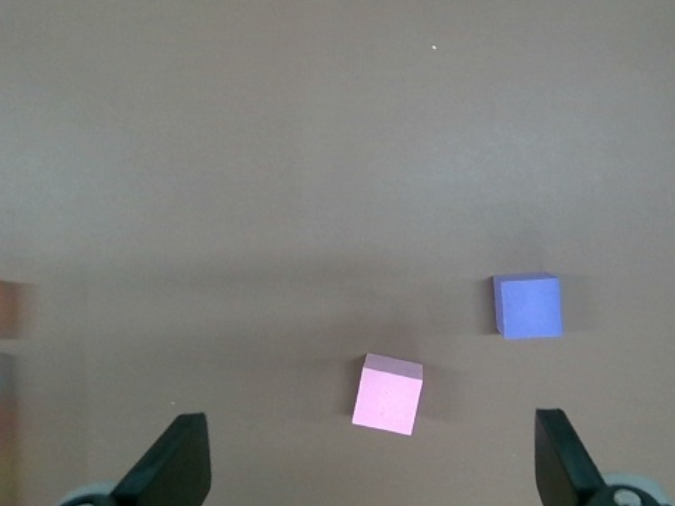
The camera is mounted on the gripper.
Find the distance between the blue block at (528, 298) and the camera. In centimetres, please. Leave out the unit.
56.4
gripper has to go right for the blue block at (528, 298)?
yes
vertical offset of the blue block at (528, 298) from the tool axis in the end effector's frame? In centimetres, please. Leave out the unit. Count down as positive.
6.8
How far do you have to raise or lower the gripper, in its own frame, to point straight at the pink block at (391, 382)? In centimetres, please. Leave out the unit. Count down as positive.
15.5
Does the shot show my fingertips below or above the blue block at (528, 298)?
below
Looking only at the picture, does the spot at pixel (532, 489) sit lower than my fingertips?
yes
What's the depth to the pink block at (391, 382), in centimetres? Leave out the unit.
57.2
